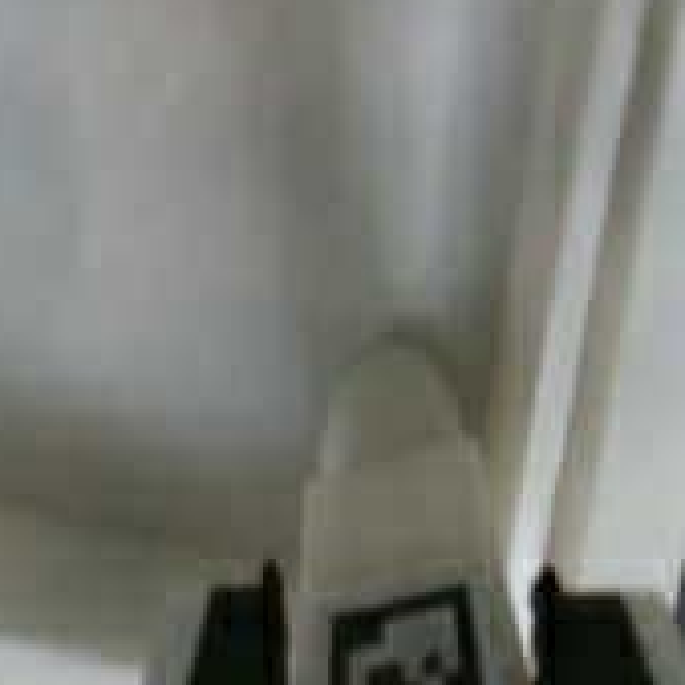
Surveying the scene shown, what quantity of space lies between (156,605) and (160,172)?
0.171 ft

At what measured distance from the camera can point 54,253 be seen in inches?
5.40

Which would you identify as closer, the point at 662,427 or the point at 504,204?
the point at 662,427

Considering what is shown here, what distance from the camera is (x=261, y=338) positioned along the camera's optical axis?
142 millimetres

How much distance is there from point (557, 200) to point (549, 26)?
0.073 ft

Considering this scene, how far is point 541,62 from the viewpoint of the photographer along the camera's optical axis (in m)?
0.132

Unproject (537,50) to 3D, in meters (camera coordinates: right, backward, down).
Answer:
(0.041, -0.132, -0.034)

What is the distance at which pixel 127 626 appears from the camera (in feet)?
0.450

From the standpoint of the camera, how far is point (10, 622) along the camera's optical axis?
13.4 cm

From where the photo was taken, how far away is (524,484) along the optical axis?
0.128 meters

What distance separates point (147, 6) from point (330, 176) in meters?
0.041

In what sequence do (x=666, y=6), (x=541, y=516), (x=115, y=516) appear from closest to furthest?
1. (x=666, y=6)
2. (x=541, y=516)
3. (x=115, y=516)

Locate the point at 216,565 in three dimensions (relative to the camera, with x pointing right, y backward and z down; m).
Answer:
(-0.029, -0.149, 0.029)

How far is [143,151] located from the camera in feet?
0.440

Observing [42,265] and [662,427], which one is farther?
[42,265]

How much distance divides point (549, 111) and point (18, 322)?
115 millimetres

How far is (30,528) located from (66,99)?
0.055m

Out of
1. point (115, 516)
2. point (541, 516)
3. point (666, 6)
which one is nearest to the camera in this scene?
point (666, 6)

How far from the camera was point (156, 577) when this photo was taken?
0.145 meters

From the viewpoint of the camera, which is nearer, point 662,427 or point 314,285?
point 662,427

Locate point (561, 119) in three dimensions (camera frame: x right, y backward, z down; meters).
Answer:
(0.044, -0.127, -0.025)

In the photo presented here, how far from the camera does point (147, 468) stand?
146 millimetres

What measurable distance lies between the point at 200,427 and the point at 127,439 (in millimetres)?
16
